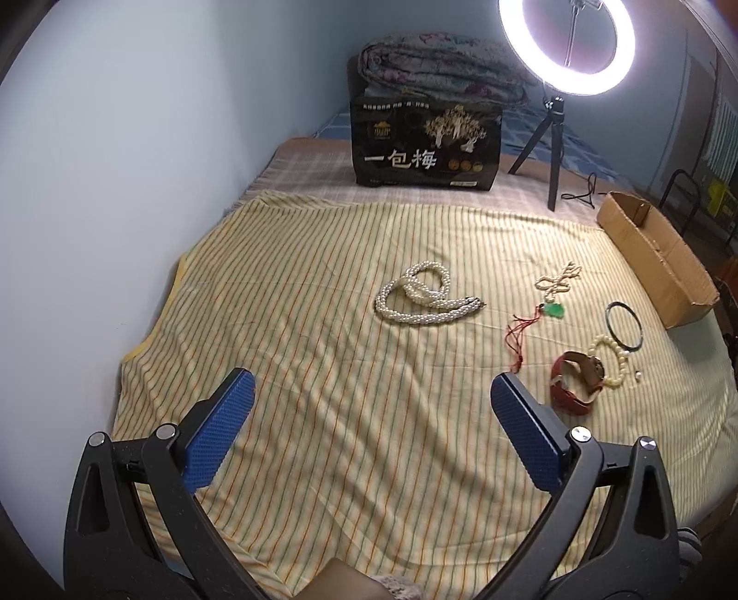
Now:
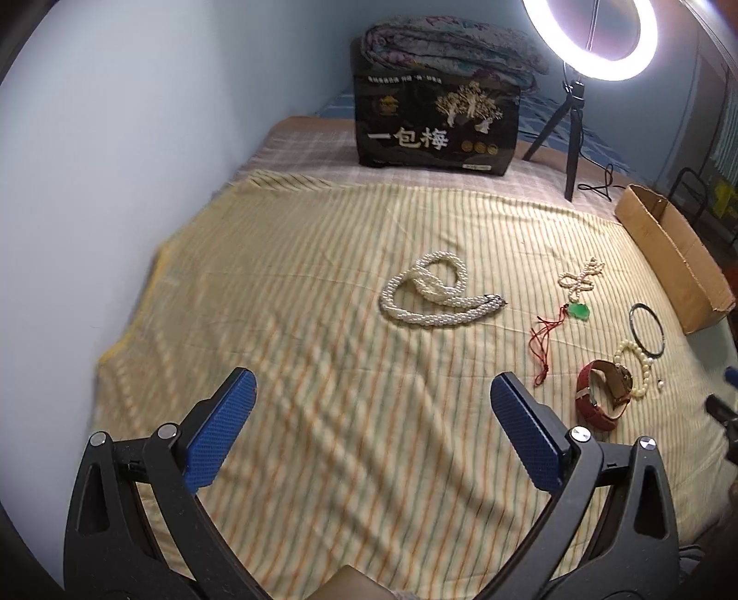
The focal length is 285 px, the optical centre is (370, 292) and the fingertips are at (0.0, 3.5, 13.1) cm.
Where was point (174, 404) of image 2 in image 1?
[196, 394]
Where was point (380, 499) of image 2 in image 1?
[375, 469]
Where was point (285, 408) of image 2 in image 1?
[295, 393]
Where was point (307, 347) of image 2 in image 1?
[314, 343]
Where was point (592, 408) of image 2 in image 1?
[565, 393]
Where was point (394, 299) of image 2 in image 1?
[386, 303]
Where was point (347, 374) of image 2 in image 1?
[347, 365]
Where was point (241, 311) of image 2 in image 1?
[255, 314]
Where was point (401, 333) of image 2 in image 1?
[393, 330]
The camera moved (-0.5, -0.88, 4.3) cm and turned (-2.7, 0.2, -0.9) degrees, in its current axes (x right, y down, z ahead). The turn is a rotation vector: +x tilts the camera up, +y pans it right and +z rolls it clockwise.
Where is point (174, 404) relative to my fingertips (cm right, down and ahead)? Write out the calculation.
Match in image 1: (196, 394)
Lens distortion: too large to triangulate
Depth ≈ 18.2 cm
Right of the camera ≈ -16.2 cm
Down from the camera ≈ 9.3 cm
From the fingertips = (right, down, depth) - fingertips = (-16.2, 9.3, 18.2) - (0.0, 3.5, 13.1) = (-16.2, 5.8, 5.1) cm
Would the fingertips close on that exact spot? no
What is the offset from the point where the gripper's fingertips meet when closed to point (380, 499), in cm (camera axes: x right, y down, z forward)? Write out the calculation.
Match in image 1: (375, 469)
Lens distortion: too large to triangulate
Depth ≈ 14.9 cm
Right of the camera ≈ 0.7 cm
Down from the camera ≈ 13.4 cm
From the fingertips = (right, down, depth) - fingertips = (0.7, 13.4, 14.9) - (0.0, 3.5, 13.1) = (0.7, 9.9, 1.8) cm
Would the fingertips close on that exact spot? no
